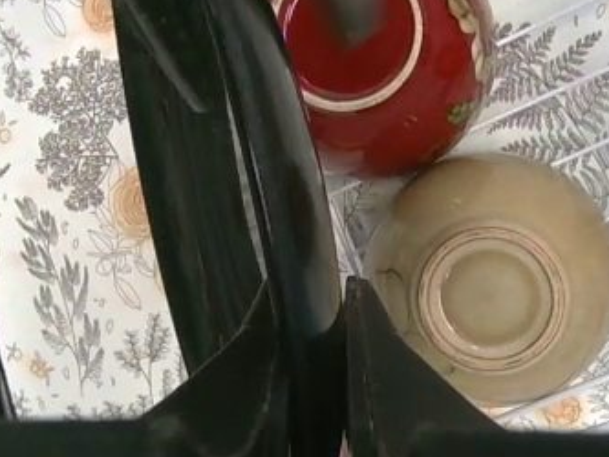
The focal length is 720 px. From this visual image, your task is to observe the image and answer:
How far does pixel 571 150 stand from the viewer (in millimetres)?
332

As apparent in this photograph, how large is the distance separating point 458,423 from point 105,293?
13.09 inches

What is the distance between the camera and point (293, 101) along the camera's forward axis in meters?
0.12

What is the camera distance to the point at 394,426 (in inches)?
3.01

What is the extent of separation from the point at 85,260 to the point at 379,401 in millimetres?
328

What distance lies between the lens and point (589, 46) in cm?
32.7

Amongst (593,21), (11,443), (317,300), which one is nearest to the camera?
(11,443)

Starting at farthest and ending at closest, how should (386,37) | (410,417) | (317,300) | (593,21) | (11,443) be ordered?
(593,21), (386,37), (317,300), (410,417), (11,443)

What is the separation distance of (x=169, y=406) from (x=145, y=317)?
0.31 meters

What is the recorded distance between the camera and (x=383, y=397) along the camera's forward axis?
0.285ft

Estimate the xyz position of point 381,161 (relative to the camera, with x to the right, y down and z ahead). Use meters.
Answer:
(0.032, -0.028, 0.296)

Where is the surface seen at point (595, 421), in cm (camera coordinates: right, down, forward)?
(13.7, 9.1, 33.6)

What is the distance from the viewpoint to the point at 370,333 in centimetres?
11.1

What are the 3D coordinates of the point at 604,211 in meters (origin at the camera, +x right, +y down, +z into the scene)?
(0.140, -0.008, 0.330)

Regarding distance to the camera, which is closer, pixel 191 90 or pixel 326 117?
pixel 191 90

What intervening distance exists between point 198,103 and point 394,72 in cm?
14.3

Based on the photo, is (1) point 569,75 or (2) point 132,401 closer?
(1) point 569,75

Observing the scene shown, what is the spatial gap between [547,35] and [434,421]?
293 mm

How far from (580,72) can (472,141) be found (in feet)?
0.19

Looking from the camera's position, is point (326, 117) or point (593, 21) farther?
point (593, 21)

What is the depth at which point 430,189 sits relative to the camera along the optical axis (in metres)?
0.29

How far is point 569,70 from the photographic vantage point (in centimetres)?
33.0

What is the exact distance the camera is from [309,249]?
0.11 m
